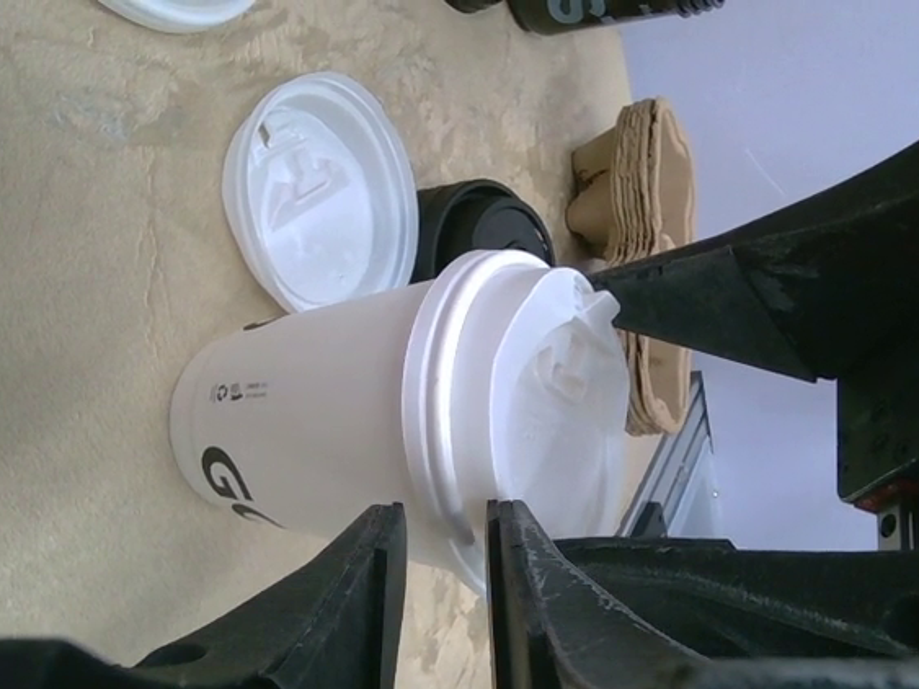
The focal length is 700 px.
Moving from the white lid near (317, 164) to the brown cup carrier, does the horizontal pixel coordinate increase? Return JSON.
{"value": "yes"}
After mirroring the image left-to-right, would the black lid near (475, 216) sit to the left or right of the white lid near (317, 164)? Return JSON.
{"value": "left"}
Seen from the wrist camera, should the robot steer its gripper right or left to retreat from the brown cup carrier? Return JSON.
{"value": "left"}
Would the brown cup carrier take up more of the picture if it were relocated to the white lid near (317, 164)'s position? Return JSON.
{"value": "yes"}
